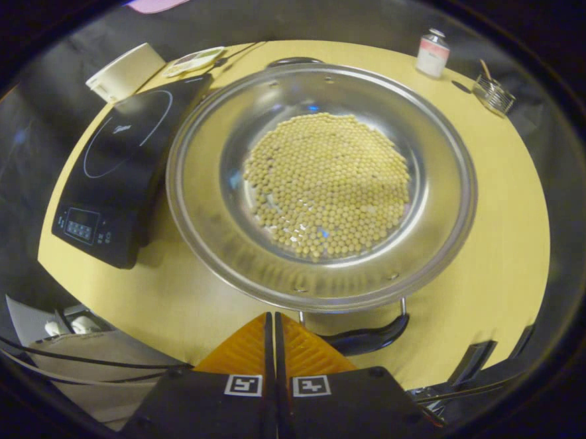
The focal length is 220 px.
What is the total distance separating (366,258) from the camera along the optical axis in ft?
0.61

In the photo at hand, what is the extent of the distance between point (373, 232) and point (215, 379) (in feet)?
0.61

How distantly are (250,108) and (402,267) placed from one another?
9.68 inches

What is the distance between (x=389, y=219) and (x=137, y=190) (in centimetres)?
27.4

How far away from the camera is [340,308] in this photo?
133mm

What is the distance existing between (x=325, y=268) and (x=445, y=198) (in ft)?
0.46

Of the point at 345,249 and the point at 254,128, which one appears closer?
the point at 345,249

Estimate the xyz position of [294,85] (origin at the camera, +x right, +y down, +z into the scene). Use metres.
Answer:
(0.006, -0.185, 0.209)

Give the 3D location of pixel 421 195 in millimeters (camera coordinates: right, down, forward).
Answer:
(136, -30, 193)

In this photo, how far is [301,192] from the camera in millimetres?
225

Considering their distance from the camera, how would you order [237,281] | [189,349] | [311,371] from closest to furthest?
[311,371], [237,281], [189,349]

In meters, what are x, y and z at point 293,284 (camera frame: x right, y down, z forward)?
(0.001, 0.058, 0.160)

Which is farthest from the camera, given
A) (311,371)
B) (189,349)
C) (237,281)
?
(189,349)

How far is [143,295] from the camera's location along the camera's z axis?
20.1 cm

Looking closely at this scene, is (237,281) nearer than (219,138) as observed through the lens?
Yes

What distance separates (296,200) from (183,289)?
16.7 cm

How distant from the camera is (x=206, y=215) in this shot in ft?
0.60

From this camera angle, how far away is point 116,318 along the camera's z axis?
7.48 inches

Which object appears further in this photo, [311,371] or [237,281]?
[237,281]

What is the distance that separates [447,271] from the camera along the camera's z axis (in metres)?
0.18

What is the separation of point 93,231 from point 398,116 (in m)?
0.40

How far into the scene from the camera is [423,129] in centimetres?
17.9

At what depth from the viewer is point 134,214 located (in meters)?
0.18
